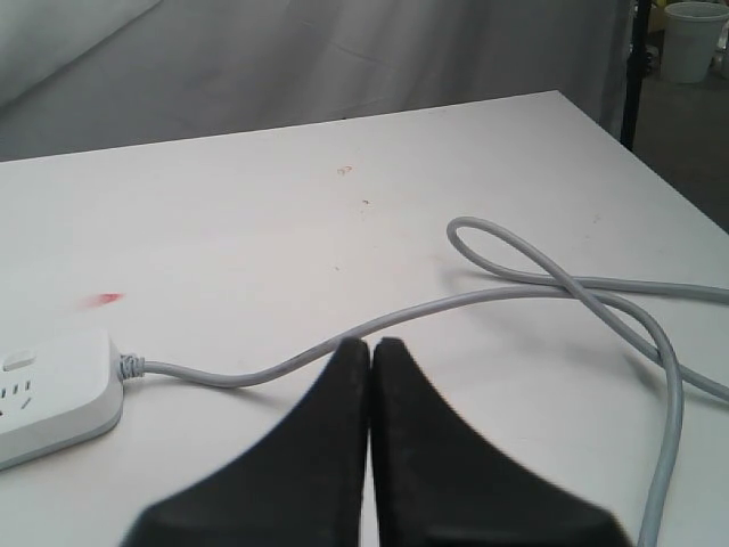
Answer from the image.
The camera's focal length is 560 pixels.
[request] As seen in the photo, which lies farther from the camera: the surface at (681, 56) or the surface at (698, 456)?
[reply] The surface at (681, 56)
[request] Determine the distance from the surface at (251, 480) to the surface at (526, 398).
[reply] 29.1 cm
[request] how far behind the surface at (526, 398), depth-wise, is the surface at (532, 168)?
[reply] 21.4 cm
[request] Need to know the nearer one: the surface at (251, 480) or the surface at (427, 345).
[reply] The surface at (251, 480)
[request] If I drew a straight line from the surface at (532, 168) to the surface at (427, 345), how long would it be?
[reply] 25.5 cm
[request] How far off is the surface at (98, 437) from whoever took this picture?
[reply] 32.9 cm
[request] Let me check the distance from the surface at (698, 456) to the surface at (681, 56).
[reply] 249.1 cm
